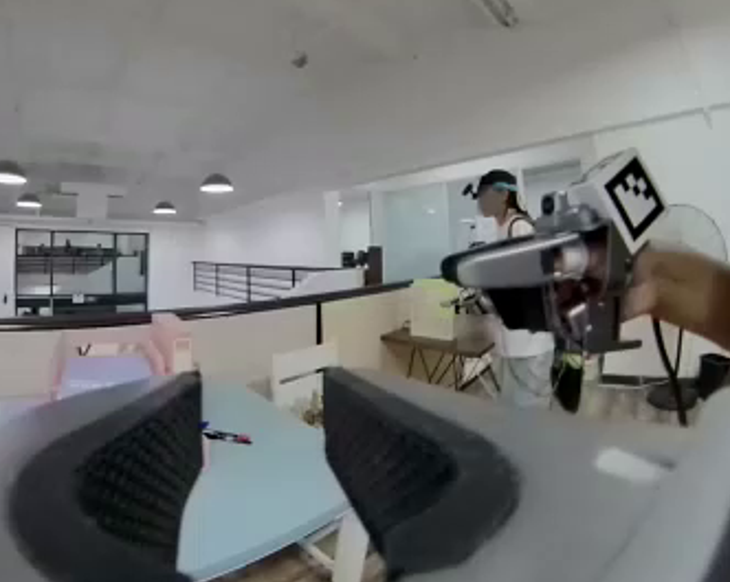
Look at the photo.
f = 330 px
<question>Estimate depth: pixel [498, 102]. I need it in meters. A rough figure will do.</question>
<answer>Pixel [498, 102] sits about 3.16 meters away.</answer>
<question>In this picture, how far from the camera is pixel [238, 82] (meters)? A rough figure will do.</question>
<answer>Approximately 3.37 meters.</answer>
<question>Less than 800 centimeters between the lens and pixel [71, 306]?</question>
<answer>yes</answer>
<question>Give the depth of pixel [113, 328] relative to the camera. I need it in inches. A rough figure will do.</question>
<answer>It's about 36 inches away.</answer>
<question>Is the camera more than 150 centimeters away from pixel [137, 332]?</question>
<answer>no</answer>
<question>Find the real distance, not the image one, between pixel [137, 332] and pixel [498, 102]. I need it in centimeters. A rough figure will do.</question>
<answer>Close to 374 centimeters.</answer>
